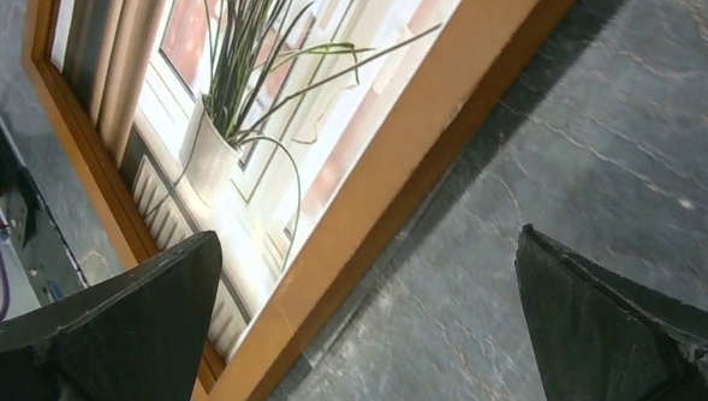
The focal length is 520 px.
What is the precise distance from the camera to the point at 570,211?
0.523 ft

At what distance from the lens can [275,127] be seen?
0.792 ft

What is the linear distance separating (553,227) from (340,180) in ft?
0.291

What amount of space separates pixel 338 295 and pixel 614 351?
0.141 metres

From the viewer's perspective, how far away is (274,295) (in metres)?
0.227

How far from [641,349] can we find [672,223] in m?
0.077

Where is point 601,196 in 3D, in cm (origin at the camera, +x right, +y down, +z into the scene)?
(7.4, -0.1, 15.2)

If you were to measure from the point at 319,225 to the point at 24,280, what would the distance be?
528 mm

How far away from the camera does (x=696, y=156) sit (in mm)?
133

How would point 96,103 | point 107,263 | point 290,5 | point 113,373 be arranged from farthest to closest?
1. point 107,263
2. point 96,103
3. point 290,5
4. point 113,373

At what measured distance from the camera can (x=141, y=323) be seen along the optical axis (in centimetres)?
10.1

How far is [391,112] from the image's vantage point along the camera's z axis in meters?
0.169

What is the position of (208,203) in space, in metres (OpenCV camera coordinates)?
(-0.081, 0.001, 0.293)

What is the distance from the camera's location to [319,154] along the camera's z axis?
0.733ft

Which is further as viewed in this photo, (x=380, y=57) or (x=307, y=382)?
(x=307, y=382)

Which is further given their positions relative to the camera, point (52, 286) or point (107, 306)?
point (52, 286)

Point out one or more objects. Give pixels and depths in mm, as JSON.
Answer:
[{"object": "moulding", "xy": [442, 121], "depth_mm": 156}]

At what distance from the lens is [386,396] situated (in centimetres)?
23.0
